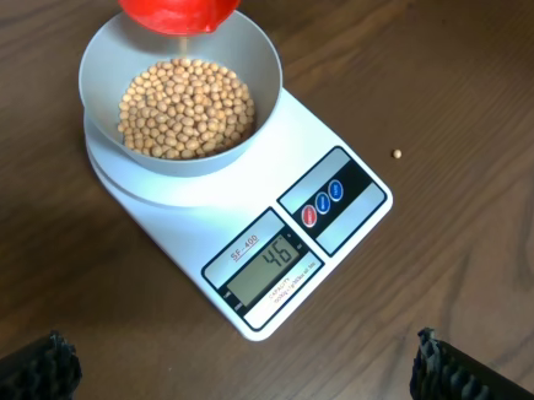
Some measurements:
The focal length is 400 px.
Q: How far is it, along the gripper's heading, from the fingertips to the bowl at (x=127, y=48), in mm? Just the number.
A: 215
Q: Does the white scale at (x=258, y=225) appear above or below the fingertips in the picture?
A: above
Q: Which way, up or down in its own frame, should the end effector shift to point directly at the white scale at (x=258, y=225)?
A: down
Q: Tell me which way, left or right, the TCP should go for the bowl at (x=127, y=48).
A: left
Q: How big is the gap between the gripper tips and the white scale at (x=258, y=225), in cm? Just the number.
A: 18.4
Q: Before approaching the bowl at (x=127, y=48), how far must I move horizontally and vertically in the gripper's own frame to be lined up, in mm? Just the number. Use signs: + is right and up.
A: [-81, 59]
